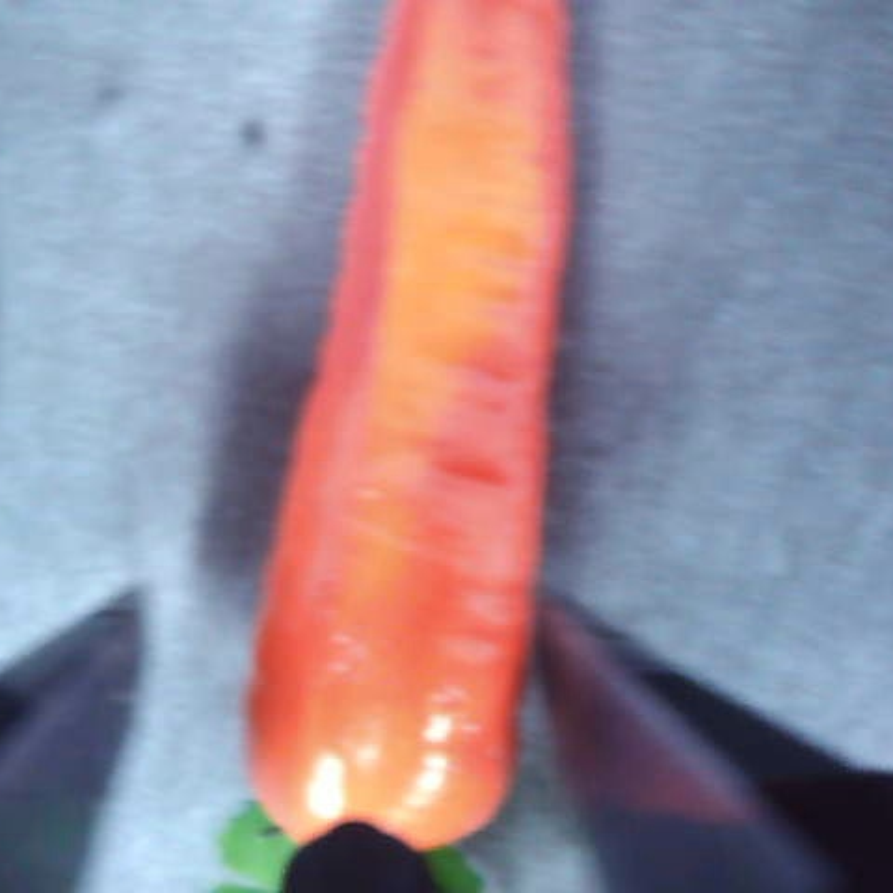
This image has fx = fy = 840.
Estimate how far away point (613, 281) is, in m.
0.13
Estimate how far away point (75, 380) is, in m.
0.14
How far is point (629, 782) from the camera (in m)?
0.11
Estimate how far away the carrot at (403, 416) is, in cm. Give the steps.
Actual span: about 3.3 cm
Edge pixels: (307, 405), (544, 434)
Span in the image = sqrt((544 - 307)^2 + (434 - 405)^2) = 239 px
Distance from the camera = focal length * actual span / span in the image = 840 * 3.3 / 239 = 11.6 cm
